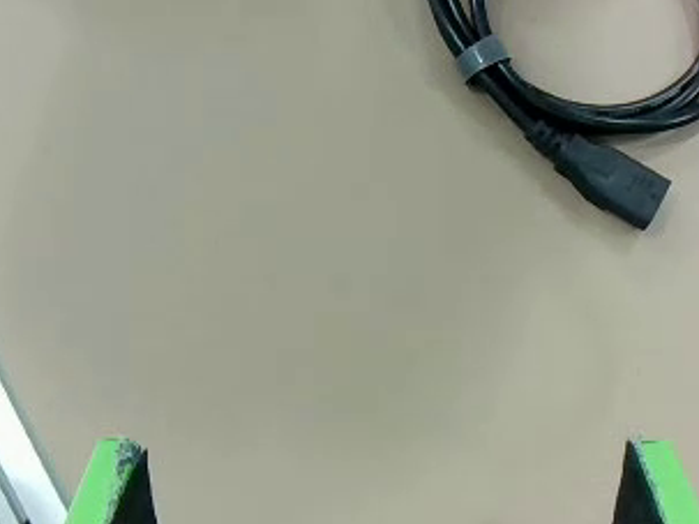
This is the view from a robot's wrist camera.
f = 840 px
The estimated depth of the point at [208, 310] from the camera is 12.6 inches.
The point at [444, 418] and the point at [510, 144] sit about 4.5 inches from each other.
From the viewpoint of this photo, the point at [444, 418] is 12.1 inches away.
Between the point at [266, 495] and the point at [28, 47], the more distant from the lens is the point at [28, 47].
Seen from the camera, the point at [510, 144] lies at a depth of 13.3 inches.
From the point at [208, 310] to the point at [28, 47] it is 6.1 inches.
